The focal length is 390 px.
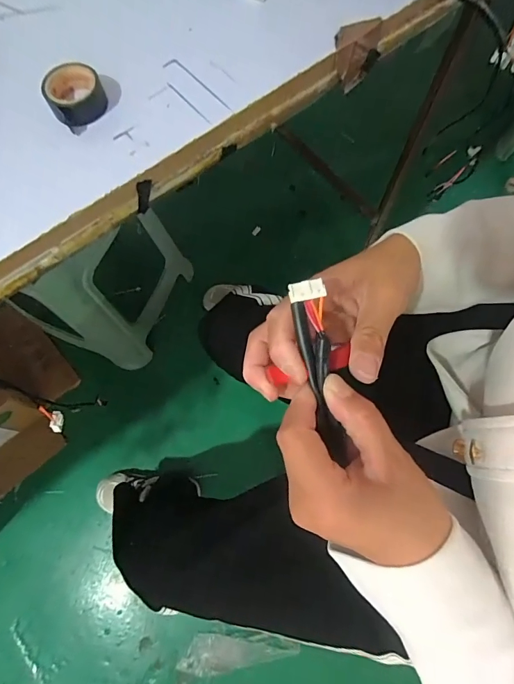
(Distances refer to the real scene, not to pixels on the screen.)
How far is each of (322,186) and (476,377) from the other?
2.771 ft

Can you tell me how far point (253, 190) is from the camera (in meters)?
1.071

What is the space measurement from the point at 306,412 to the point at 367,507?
55mm

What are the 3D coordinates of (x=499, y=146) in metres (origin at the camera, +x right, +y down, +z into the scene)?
(0.722, -0.585, 1.172)

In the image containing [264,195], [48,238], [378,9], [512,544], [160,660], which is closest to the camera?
[512,544]

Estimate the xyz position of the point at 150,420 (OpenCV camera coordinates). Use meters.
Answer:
(-0.275, 0.201, 1.013)

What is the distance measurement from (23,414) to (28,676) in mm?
562

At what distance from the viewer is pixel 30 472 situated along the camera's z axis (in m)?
0.987

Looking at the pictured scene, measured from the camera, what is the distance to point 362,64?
0.343 m

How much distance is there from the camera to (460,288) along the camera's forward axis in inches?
12.00

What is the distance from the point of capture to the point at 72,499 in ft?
3.129

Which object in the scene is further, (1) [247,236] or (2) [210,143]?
(1) [247,236]

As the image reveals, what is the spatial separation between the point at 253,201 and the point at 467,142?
2.249 feet

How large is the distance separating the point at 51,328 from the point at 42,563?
546mm

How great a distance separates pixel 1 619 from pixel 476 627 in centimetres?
107.8

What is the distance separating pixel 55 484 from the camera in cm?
96.3

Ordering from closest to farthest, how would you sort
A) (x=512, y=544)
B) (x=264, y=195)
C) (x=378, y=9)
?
(x=512, y=544)
(x=378, y=9)
(x=264, y=195)

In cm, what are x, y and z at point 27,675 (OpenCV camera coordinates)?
(-49.8, 72.4, 85.3)

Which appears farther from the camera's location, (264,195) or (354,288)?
(264,195)

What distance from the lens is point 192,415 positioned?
1.014 metres

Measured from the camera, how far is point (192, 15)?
0.408 metres

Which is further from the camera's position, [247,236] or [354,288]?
[247,236]

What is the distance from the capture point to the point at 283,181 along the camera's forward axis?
1.056 m
